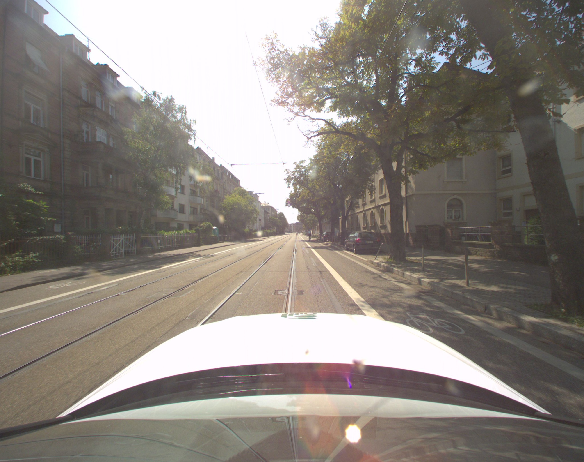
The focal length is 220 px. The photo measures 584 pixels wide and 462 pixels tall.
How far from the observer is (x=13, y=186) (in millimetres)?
11093

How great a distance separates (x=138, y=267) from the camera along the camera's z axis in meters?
10.5

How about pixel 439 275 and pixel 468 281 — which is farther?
pixel 439 275

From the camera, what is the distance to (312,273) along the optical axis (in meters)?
8.06

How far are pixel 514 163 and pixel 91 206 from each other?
3097 centimetres

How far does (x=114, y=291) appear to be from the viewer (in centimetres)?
581

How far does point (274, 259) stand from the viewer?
11.9m

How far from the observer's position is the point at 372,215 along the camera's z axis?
25895 millimetres

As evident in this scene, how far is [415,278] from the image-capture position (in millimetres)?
6801

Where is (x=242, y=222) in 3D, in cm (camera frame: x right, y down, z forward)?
(-1027, -139, 4179)

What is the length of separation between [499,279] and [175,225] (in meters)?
33.7

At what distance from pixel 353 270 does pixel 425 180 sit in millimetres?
11559

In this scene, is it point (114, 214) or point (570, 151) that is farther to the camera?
point (114, 214)

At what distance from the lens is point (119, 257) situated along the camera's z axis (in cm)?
1407

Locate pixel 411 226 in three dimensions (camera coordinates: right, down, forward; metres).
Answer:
(8.85, -0.27, 16.77)

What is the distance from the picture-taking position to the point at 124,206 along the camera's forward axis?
768 inches

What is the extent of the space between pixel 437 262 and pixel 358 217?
75.9 ft

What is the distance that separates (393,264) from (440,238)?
7664 mm

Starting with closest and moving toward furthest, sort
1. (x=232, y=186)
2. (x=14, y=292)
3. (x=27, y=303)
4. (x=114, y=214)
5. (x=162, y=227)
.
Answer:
1. (x=27, y=303)
2. (x=14, y=292)
3. (x=114, y=214)
4. (x=162, y=227)
5. (x=232, y=186)

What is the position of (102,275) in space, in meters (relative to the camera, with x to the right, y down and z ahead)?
(-7.74, 1.79, 8.74)

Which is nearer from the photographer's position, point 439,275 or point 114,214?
point 439,275

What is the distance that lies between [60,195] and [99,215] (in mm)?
2468

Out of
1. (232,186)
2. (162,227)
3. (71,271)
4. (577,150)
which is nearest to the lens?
(71,271)
